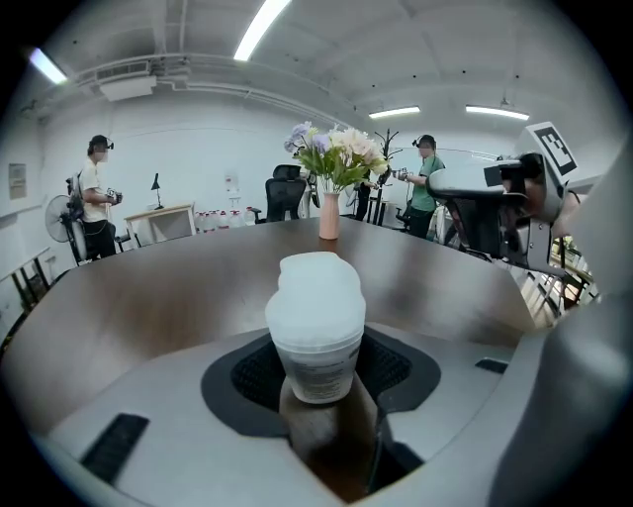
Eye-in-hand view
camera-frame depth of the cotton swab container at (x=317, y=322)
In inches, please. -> 3.2 inches
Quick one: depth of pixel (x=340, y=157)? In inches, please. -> 12.1 inches
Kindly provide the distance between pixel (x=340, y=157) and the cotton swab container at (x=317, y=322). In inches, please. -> 13.6 inches
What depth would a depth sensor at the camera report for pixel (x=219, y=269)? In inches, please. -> 9.8 inches
